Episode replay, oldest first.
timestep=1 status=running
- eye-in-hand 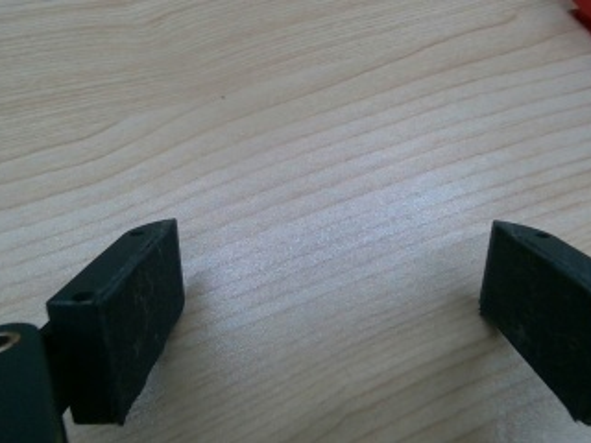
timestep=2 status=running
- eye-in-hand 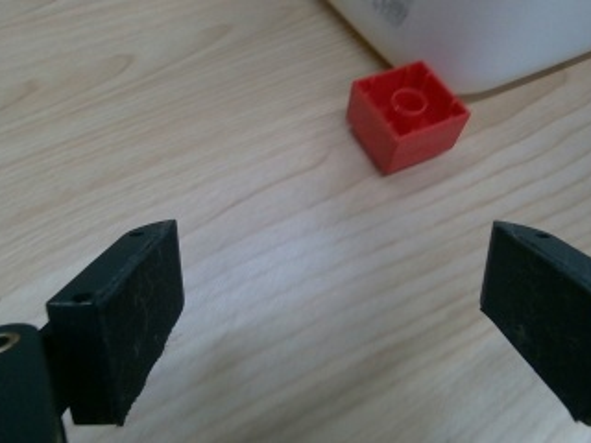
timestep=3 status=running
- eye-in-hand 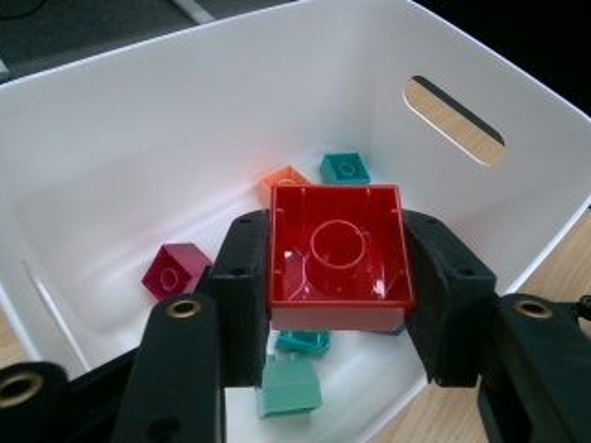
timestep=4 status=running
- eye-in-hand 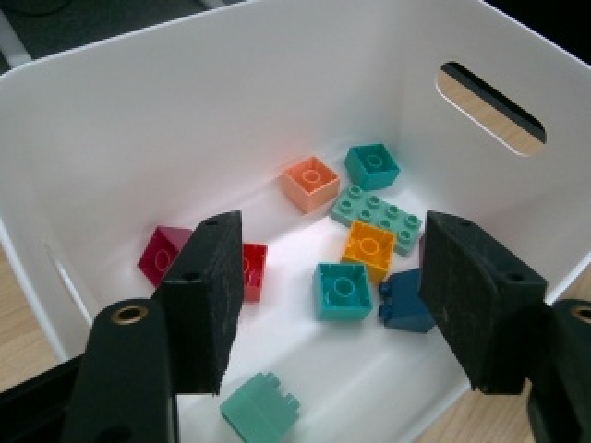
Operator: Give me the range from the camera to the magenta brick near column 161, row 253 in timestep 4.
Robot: Approximately 9.7 inches
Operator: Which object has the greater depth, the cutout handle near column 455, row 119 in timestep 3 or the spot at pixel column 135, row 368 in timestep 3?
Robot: The cutout handle near column 455, row 119 in timestep 3
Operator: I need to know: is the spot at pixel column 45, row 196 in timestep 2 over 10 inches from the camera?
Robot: No
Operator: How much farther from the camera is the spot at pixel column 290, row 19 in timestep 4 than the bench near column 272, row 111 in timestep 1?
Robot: 3.4 inches
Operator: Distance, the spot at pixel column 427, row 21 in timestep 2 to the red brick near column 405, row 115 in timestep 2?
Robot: Approximately 1.4 inches
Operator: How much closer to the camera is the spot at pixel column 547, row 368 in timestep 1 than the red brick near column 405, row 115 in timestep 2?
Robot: 2.9 inches
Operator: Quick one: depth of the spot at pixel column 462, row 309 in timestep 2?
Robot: Approximately 5.1 inches
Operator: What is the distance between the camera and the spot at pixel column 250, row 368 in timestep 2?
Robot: Approximately 4.6 inches
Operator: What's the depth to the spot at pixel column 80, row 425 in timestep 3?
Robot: Approximately 2.3 inches
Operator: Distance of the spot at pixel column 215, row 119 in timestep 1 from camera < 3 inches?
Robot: No
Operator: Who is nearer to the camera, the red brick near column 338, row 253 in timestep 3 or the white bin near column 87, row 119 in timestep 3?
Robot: The red brick
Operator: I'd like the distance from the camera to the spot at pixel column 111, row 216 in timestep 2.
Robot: Approximately 5.6 inches
